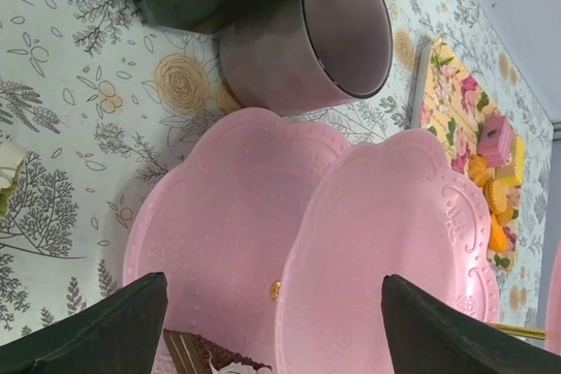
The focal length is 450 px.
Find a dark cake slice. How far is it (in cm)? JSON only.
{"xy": [195, 350], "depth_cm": 24.9}
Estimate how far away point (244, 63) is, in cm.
28.5
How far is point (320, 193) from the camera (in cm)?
19.8
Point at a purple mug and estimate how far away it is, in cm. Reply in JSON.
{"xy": [305, 55], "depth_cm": 24.9}
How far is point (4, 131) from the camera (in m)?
0.216
